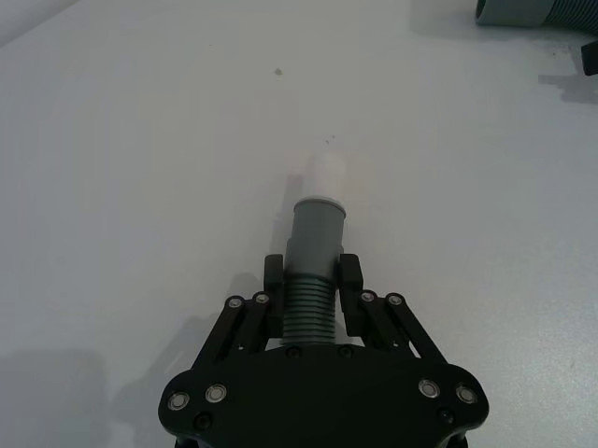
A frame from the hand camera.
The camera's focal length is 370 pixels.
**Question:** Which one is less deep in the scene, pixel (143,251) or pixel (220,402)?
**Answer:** The nearer one is pixel (220,402).

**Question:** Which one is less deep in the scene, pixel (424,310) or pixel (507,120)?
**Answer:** The nearer one is pixel (424,310).

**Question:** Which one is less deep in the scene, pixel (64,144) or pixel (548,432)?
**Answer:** The nearer one is pixel (548,432).

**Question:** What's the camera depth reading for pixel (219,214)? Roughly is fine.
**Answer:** The depth is 202 mm.

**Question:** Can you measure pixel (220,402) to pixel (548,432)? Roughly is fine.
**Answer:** roughly 138 mm

